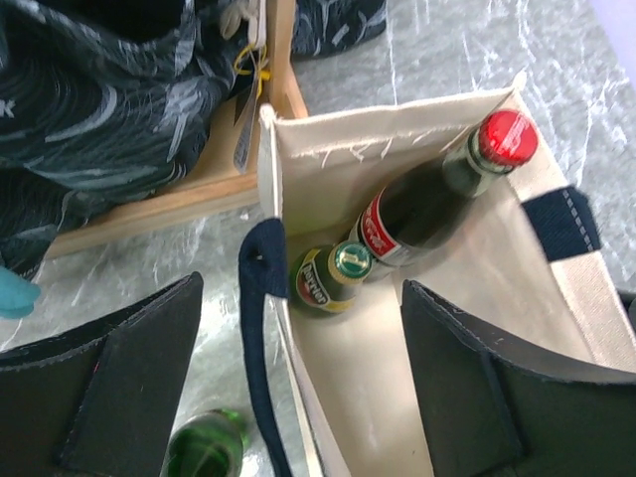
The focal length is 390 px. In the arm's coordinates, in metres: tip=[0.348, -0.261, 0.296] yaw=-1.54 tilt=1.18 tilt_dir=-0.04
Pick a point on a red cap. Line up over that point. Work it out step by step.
Red cap: at (509, 141)
Spot straight below the gripper: (295, 295)
Error right in the picture ≈ 0.091 m
Error up in the picture ≈ 0.068 m
Picture right, in the arm's axes = (cos(yaw), sin(yaw)) = (cos(-1.54), sin(-1.54)) = (0.031, -1.000)
Picture up, in the arm's axes = (-sin(yaw), cos(yaw)) = (1.000, 0.031)
Move = error right × picture right + error up × picture up = 0.091 × (0.031, -1.000) + 0.068 × (1.000, 0.031) = (0.071, -0.089) m
Target = tip + move = (0.348, -0.261) + (0.071, -0.089) = (0.419, -0.350) m
Length of the move = √(0.071² + (-0.089)²) = 0.114 m
Lined up before the move (within 0.02 m)? 0.114 ≥ 0.02, so no
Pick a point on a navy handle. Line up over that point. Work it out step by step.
Navy handle: at (261, 255)
Spot straight below the gripper: (295, 295)
Error right in the picture ≈ -0.015 m
Error up in the picture ≈ 0.016 m
Picture right, in the arm's axes = (cos(yaw), sin(yaw)) = (cos(-1.54), sin(-1.54)) = (0.031, -1.000)
Picture up, in the arm's axes = (-sin(yaw), cos(yaw)) = (1.000, 0.031)
Move = error right × picture right + error up × picture up = -0.015 × (0.031, -1.000) + 0.016 × (1.000, 0.031) = (0.016, 0.015) m
Target = tip + move = (0.348, -0.261) + (0.016, 0.015) = (0.364, -0.246) m
Length of the move = √(0.016² + 0.015²) = 0.022 m
Lined up before the move (within 0.02 m)? 0.022 ≥ 0.02, so no
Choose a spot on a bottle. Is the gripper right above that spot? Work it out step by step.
Bottle: at (418, 211)
Spot straight below the gripper: (295, 295)
Error right in the picture ≈ 0.083 m
Error up in the picture ≈ 0.064 m
Picture right, in the arm's axes = (cos(yaw), sin(yaw)) = (cos(-1.54), sin(-1.54)) = (0.031, -1.000)
Picture up, in the arm's axes = (-sin(yaw), cos(yaw)) = (1.000, 0.031)
Move = error right × picture right + error up × picture up = 0.083 × (0.031, -1.000) + 0.064 × (1.000, 0.031) = (0.067, -0.081) m
Target = tip + move = (0.348, -0.261) + (0.067, -0.081) = (0.415, -0.342) m
Length of the move = √(0.067² + (-0.081)²) = 0.105 m
Lined up (within 0.02 m)? 0.105 ≥ 0.02, so no
